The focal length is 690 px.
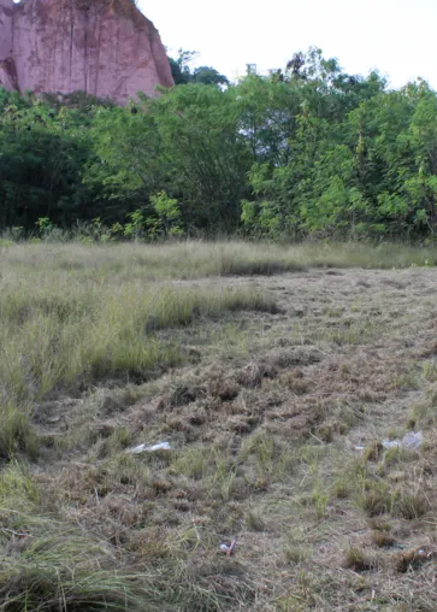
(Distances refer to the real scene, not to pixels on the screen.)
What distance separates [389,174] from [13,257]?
8.09 m

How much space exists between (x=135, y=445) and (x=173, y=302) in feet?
9.42

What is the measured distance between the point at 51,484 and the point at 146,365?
6.50ft

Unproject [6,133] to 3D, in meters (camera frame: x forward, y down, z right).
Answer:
(18.33, -4.60, -5.63)

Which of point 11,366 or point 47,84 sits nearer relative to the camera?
point 11,366

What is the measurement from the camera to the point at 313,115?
15.9 metres

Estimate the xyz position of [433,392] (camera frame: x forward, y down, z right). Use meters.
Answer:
(4.54, 0.56, 1.41)

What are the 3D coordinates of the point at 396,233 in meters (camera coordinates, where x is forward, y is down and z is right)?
(14.08, -1.50, 3.66)

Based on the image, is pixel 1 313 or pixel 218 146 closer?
pixel 1 313

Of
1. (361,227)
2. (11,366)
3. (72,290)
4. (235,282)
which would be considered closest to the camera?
(11,366)

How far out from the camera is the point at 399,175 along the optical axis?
45.9 ft

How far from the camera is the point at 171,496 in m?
3.40

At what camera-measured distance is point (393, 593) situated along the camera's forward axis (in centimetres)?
256

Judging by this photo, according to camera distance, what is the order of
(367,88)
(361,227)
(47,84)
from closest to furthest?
(361,227)
(367,88)
(47,84)

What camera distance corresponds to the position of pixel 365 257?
37.9 feet

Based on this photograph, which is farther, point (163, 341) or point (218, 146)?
point (218, 146)

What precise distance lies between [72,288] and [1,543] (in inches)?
184

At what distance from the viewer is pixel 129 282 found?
8067mm

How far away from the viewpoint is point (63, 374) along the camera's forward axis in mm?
5006

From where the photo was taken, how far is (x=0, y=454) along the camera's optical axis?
379 cm

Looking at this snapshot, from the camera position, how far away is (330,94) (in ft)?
53.6

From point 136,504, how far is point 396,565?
4.00 feet

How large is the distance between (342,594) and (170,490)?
1.15 meters
